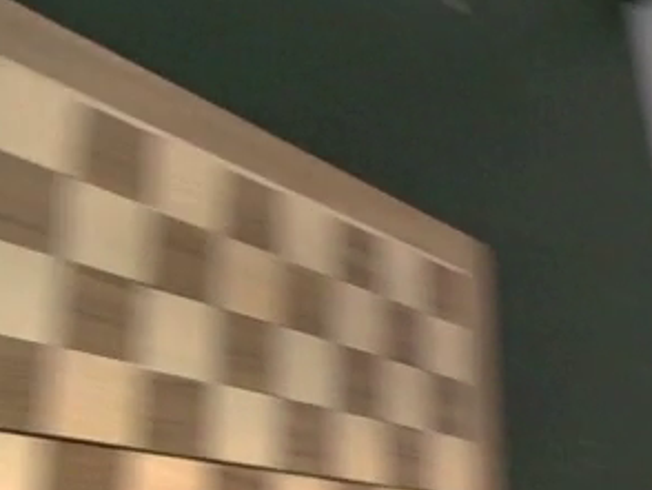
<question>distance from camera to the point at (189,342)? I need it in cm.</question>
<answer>32.3</answer>
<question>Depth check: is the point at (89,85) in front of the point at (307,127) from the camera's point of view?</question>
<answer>Yes</answer>
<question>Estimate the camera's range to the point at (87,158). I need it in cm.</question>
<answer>31.8</answer>
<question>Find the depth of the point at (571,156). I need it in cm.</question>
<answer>64.4</answer>
